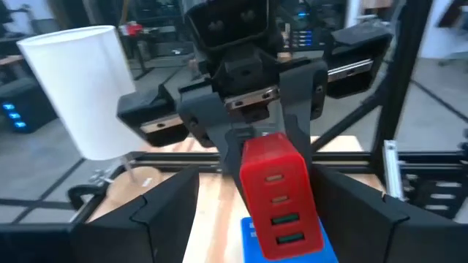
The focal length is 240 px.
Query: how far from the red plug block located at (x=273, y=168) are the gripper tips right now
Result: 1.1 cm
